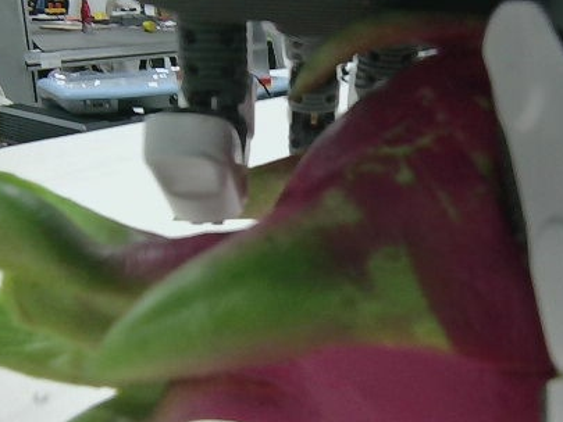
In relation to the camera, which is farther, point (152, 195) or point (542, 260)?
point (152, 195)

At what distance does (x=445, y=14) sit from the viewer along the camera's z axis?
0.091 metres

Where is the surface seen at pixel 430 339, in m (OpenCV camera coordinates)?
(0.020, 0.017, 0.086)

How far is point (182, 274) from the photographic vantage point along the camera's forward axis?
4.00 inches

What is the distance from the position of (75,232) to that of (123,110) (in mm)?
824

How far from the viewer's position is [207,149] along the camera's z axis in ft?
0.434

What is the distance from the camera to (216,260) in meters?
0.099

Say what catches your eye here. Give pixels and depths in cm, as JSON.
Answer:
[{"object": "dragon fruit", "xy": [423, 325], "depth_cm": 8.6}]

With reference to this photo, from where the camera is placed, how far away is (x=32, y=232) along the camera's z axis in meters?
0.114

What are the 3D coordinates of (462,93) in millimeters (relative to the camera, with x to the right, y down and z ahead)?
(26, -17, 91)

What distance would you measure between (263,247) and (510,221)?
0.117 ft

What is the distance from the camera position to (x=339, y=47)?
0.335 feet

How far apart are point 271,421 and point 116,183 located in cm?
44.8

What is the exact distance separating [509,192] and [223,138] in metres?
0.067

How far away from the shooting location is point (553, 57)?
0.070 m

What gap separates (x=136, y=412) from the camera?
12.3cm

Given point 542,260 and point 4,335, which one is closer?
point 542,260
